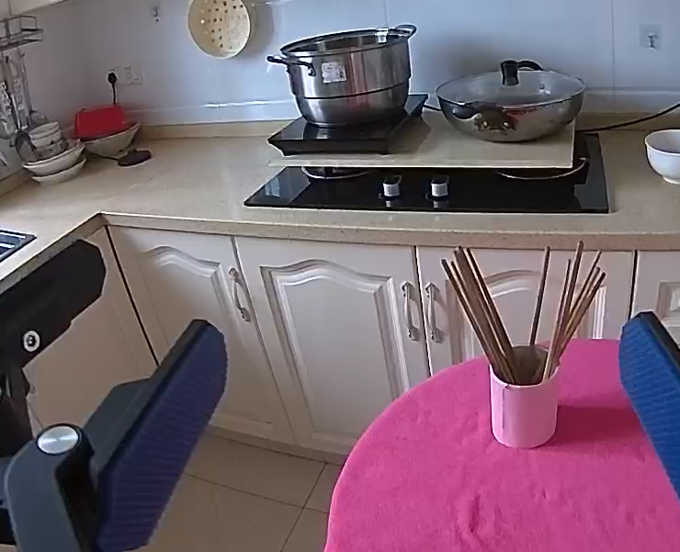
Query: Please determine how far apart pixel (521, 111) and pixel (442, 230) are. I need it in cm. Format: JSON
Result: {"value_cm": 27.5}
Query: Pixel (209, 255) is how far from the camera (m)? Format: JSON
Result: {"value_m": 1.262}
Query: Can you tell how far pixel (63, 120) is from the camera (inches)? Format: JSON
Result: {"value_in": 69.3}
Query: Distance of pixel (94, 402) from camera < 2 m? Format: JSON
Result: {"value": true}
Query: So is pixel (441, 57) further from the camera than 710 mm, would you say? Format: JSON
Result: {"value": true}
